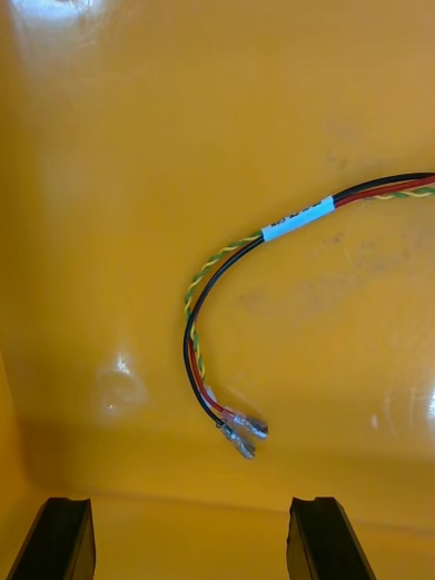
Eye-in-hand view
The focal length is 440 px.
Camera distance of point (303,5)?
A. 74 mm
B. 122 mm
B
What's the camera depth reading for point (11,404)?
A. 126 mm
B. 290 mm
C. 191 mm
C
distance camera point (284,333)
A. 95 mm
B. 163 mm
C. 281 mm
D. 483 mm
B
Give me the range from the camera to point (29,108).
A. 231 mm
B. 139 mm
B
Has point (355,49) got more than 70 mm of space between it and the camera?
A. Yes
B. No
A
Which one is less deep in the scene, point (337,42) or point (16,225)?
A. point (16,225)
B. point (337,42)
B
